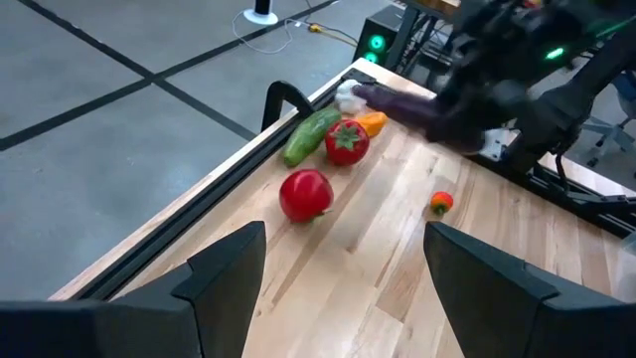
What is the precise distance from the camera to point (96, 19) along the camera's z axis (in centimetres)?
220.9

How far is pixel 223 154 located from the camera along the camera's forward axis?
163.8 cm

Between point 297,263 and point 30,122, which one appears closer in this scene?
point 297,263

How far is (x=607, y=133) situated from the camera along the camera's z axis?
2.785 meters

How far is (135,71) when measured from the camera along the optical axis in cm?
192.9

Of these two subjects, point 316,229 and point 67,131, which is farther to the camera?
point 67,131

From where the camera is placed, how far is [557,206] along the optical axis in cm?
58.6

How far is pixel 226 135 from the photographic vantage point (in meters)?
1.730

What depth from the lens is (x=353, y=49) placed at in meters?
2.758

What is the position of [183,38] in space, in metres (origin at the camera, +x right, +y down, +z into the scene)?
(-0.977, -1.025, 2.286)

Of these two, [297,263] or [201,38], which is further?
[201,38]

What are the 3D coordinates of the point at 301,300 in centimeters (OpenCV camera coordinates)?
(-2.1, 13.5, 36.5)

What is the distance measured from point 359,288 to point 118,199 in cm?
130.5

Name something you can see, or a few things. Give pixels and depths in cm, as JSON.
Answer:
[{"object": "orange carrot", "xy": [371, 121], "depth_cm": 57.3}, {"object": "red apple", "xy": [305, 194], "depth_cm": 39.9}, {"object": "green cucumber", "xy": [310, 134], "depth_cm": 50.4}, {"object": "red tomato", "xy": [346, 141], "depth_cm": 48.3}]

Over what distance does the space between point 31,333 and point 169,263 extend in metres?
0.358

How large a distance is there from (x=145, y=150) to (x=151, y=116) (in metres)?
0.256

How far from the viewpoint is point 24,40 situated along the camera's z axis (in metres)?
1.888

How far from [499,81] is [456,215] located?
25.5cm
